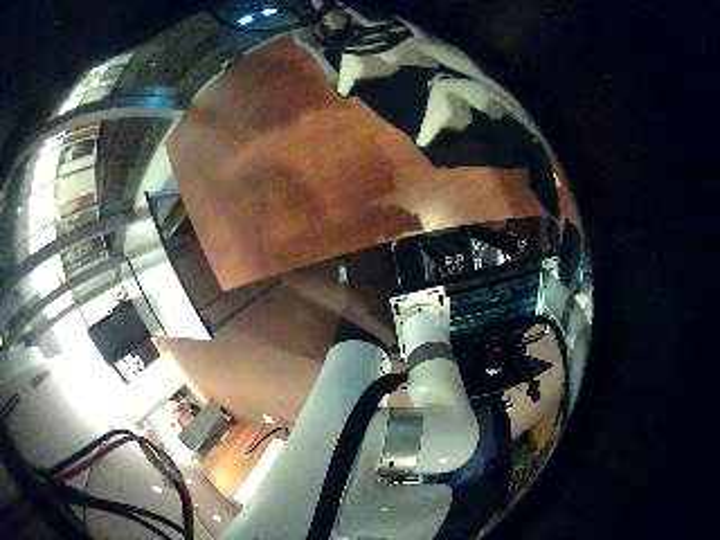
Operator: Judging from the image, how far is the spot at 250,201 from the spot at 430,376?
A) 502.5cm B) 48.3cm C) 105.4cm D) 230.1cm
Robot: B)
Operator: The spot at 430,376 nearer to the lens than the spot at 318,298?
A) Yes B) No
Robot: A)
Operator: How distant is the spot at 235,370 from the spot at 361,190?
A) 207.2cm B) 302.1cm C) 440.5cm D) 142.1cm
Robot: B)
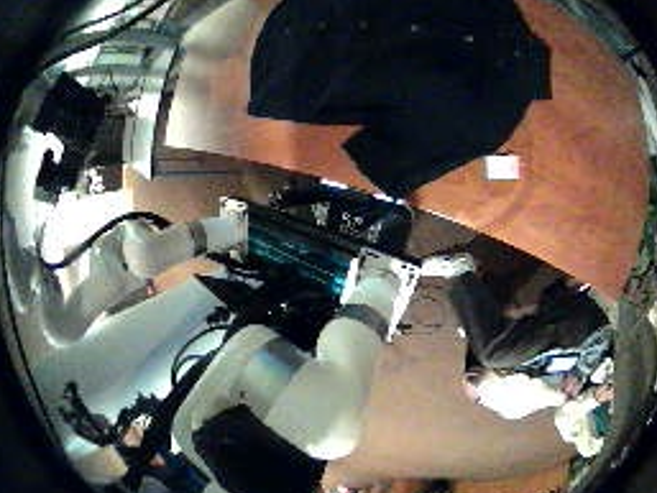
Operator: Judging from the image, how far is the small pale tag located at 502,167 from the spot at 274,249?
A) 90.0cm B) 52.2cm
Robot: B)
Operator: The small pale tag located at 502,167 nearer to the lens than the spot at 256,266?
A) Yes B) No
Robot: A)
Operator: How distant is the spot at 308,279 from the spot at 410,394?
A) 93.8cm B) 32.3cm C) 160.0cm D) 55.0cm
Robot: C)
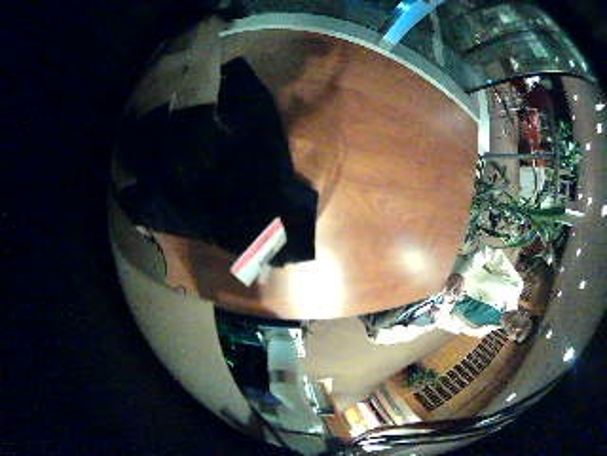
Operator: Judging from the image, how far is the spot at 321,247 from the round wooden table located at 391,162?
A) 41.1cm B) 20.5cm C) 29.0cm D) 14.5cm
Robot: B)
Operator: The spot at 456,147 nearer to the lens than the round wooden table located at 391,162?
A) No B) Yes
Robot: A)
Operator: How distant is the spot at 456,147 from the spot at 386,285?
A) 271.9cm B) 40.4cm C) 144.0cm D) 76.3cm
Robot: B)
